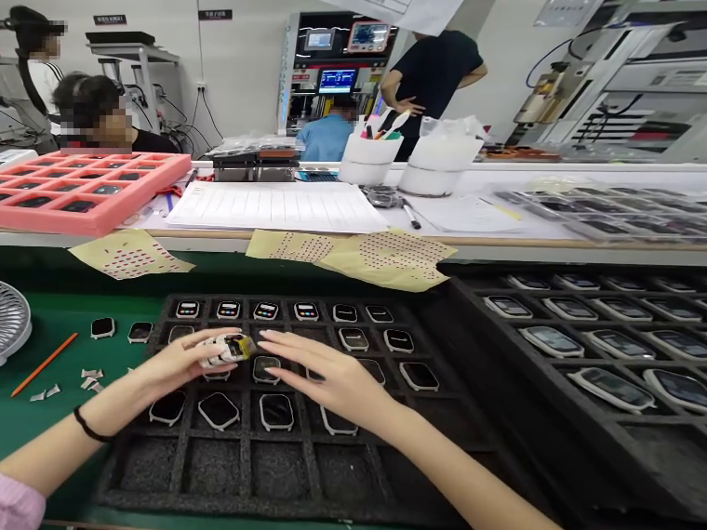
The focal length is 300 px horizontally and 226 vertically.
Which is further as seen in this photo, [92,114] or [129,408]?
[92,114]

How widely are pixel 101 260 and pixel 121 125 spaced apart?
87.5 cm

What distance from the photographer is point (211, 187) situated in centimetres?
47.8

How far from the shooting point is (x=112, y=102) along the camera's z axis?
0.718 m

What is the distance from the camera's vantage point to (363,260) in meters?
0.461

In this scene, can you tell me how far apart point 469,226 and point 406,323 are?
0.223 metres

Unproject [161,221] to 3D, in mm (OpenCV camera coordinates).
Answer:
(-245, -78, 339)

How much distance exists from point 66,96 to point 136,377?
1.098 metres

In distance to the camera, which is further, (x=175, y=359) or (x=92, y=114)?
(x=92, y=114)

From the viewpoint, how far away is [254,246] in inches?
15.25

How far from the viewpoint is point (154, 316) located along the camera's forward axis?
1.503 feet

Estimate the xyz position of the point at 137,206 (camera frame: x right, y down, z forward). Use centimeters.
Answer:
(-30.6, -11.8, 36.2)

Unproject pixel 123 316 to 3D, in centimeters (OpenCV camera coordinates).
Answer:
(-40.3, 13.1, 44.1)

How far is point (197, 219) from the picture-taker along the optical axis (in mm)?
363

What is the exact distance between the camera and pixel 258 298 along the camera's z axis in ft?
1.752

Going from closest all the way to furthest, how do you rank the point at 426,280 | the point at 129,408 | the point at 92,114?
the point at 129,408 < the point at 426,280 < the point at 92,114

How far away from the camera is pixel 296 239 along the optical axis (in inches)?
15.74

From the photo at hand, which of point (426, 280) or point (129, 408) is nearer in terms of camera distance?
point (129, 408)

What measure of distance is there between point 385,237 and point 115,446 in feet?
1.498

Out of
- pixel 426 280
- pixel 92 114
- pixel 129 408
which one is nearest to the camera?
pixel 129 408

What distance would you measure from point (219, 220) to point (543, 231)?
1.406 feet

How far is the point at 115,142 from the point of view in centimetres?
75.9

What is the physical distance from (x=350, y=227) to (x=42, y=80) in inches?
77.23
